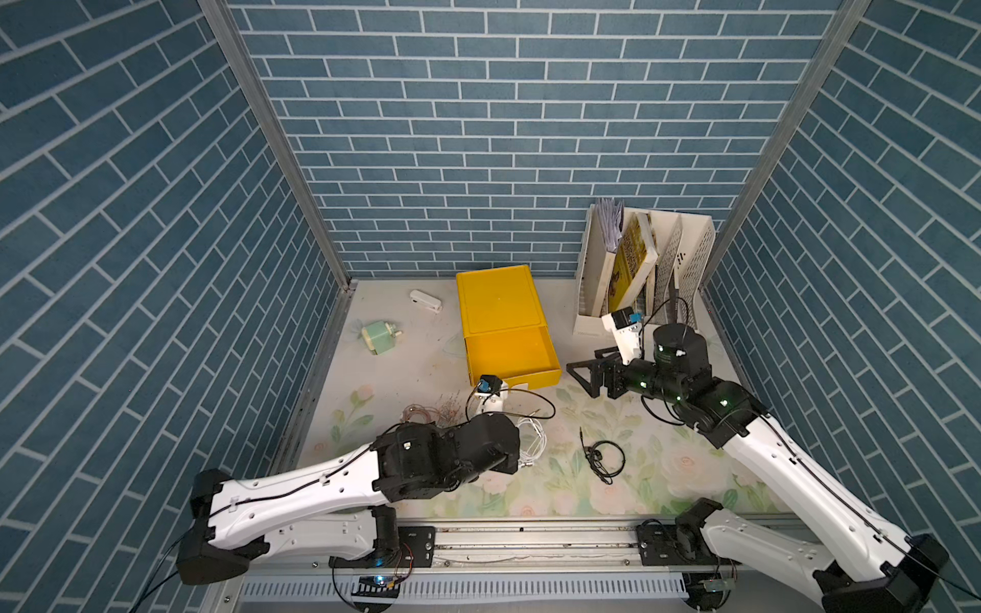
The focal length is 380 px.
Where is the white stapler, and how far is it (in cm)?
(418, 297), 115.1 cm
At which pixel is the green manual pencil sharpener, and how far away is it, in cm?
(380, 335), 99.7 cm
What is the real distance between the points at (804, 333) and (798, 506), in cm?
54.5
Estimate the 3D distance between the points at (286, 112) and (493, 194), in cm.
51.8
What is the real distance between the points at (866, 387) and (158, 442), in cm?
123.1
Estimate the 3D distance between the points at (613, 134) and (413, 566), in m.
1.035
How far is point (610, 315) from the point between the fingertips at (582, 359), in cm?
12.2
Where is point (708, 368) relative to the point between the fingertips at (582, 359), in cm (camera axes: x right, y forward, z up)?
15.1, -17.4, 1.0
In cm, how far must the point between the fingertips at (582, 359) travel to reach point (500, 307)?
24.4
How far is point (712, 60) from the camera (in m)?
0.792
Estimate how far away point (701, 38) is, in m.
0.757
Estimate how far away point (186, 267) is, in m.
0.656
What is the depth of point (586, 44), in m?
0.764
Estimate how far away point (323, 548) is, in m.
0.557
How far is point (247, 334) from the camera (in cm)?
80.4
